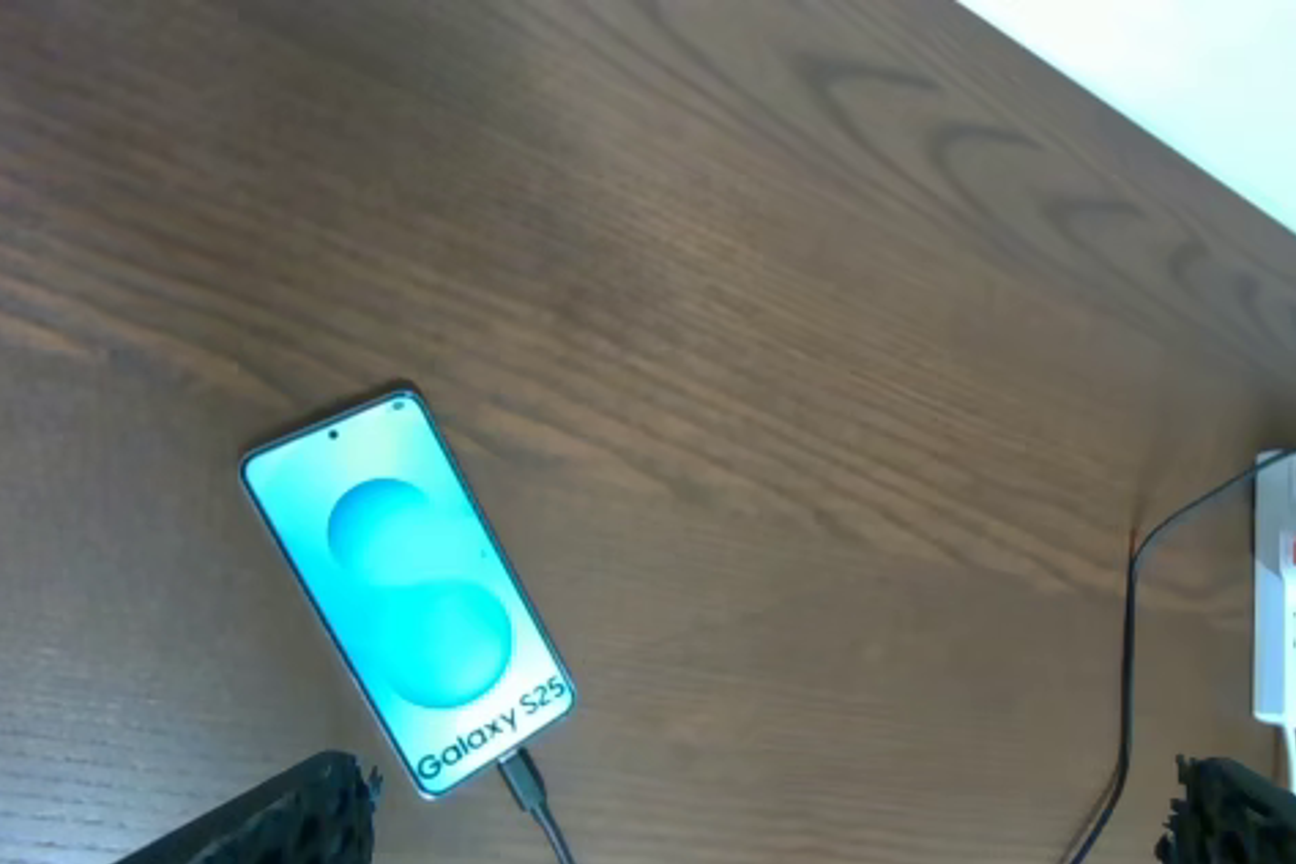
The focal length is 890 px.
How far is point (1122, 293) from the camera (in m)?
0.62
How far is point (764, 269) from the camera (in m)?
0.45
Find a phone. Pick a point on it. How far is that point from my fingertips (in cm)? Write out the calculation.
Where the fingertips would meet: pixel (762, 808), depth ≈ 9.5 cm
Phone: pixel (359, 490), depth ≈ 33.0 cm
Forward = object depth - fingertip depth = 33.0 - 9.5 = 23.5 cm
Right of the fingertips ≈ -15.3 cm
Down from the fingertips ≈ -3.5 cm
Total distance = √(forward² + right² + down²) = √(23.5² + (-15.3)² + (-3.5)²) = 28.3 cm
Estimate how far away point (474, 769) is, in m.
0.35
